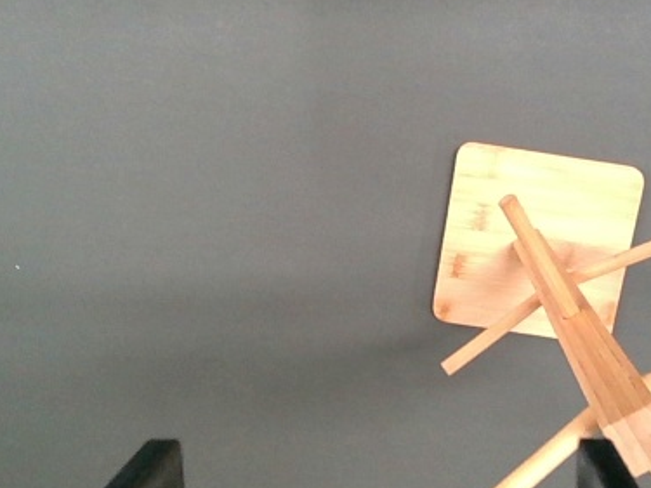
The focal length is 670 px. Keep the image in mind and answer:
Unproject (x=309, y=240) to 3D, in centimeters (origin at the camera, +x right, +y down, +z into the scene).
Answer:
(-1.3, -0.3, 61.0)

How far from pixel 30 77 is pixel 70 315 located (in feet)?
0.713

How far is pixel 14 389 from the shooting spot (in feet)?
2.246

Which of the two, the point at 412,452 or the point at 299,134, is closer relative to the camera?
the point at 299,134

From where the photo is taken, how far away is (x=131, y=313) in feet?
2.134

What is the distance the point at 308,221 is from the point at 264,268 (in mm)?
59

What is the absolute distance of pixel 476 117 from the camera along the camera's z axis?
565mm

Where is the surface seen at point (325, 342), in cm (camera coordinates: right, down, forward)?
(0.1, 9.1, 62.8)

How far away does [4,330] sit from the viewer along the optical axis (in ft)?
2.208

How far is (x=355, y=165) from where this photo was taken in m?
0.590

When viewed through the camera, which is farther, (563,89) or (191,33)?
(191,33)

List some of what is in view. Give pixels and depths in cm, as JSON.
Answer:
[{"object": "rack", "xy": [572, 308], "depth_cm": 35.3}]

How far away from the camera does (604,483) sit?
0.124m

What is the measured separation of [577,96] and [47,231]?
19.23 inches

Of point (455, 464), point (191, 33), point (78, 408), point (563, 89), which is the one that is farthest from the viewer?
point (78, 408)

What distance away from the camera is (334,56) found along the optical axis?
0.573 m

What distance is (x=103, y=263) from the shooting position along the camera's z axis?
0.644m

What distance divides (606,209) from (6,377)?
0.581 metres
